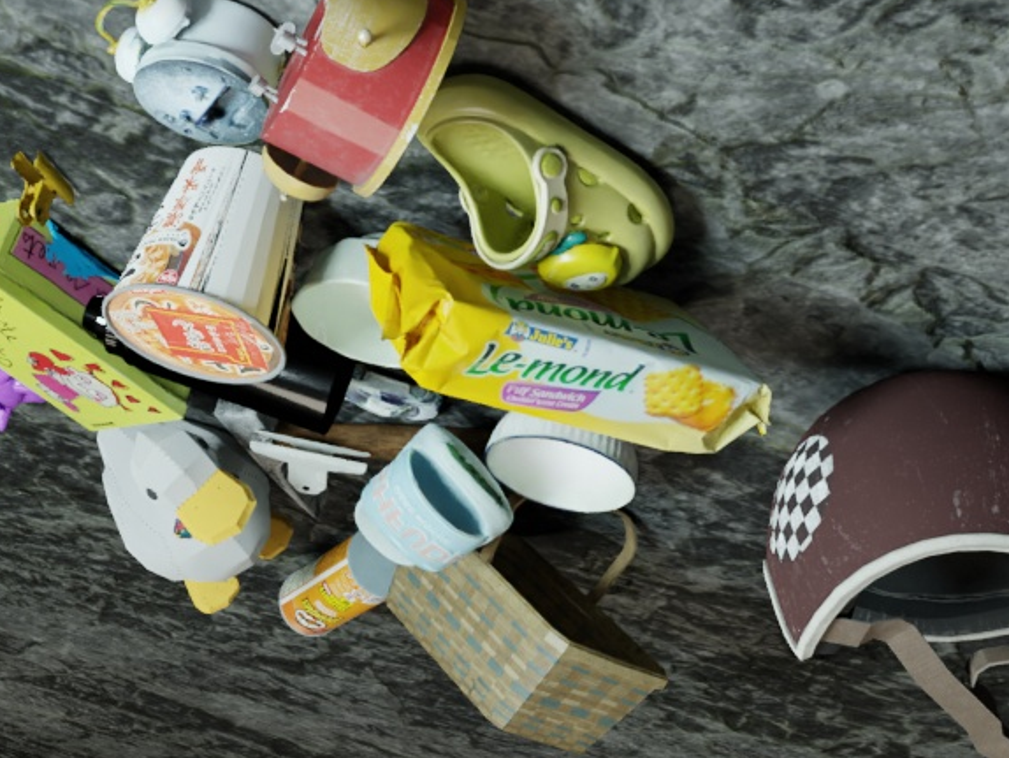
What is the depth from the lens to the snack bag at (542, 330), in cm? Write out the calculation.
Opposite edges: (370, 291), (769, 410)
Actual span across the line of sight ≈ 25.8 cm
Apparent span = √((769 − 370)² + (410 − 291)²) = 416 px
Focal length ≈ 1610 px
Distance = focal length × actual span ÷ apparent span = 1610 × 25.8 ÷ 416 = 99.9 cm
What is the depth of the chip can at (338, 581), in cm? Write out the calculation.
Opposite edges: (285, 623), (385, 558)
Actual span across the line of sight ≈ 12.4 cm
Apparent span = √((385 − 285)² + (623 − 558)²) = 119 px
Distance = focal length × actual span ÷ apparent span = 1610 × 12.4 ÷ 119 = 167.8 cm
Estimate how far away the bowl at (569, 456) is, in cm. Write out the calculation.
Opposite edges: (485, 448), (636, 489)
Actual span across the line of sight ≈ 12.1 cm
Apparent span = √((636 − 485)² + (489 − 448)²) = 156 px
Distance = focal length × actual span ÷ apparent span = 1610 × 12.1 ÷ 156 = 124.9 cm
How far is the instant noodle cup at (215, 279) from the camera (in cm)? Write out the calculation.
Opposite edges: (204, 147), (204, 381)
Actual span across the line of sight ≈ 15.5 cm
Apparent span = 381 − 147 = 234 px
Distance = focal length × actual span ÷ apparent span = 1610 × 15.5 ÷ 234 = 106.6 cm
